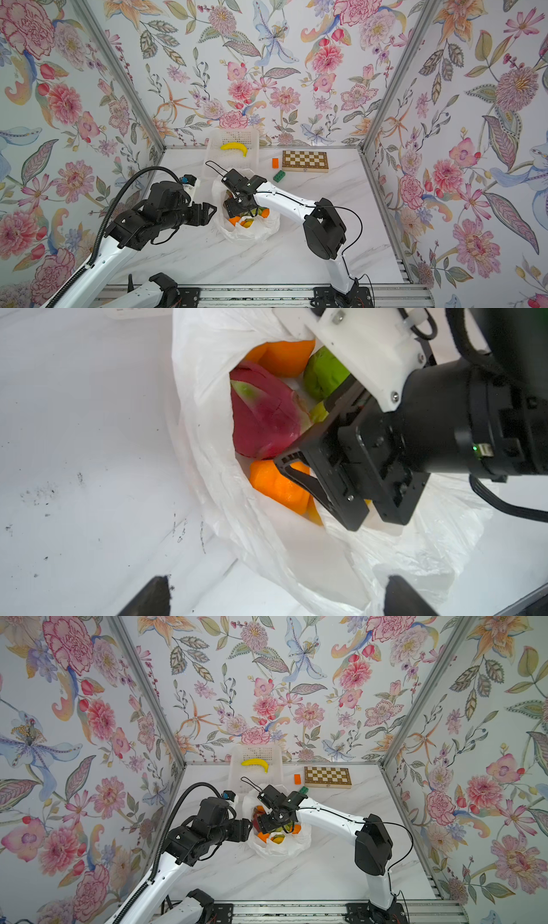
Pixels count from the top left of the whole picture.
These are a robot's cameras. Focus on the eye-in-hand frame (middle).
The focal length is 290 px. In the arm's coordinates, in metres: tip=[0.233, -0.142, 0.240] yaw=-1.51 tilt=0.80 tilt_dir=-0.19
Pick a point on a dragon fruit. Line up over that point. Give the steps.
Dragon fruit: pixel (261, 410)
Spot straight below the gripper: (220, 548)
Offset right in the image ≈ 0.026 m
Offset up in the image ≈ 0.119 m
Image right, in the arm's axes = (cos(yaw), sin(yaw)) = (cos(-1.51), sin(-1.51)) = (0.061, -0.998)
Image up, in the arm's axes = (-sin(yaw), cos(yaw)) = (0.998, 0.061)
Move = offset right × image right + offset up × image up = 0.026 × (0.061, -0.998) + 0.119 × (0.998, 0.061) = (0.120, -0.019) m
Target = tip + move = (0.233, -0.142) + (0.120, -0.019) = (0.353, -0.161) m
Distance to move = √(0.120² + (-0.019)²) = 0.121 m
Lined up before the move (within 0.02 m)? 0.121 ≥ 0.02, so no
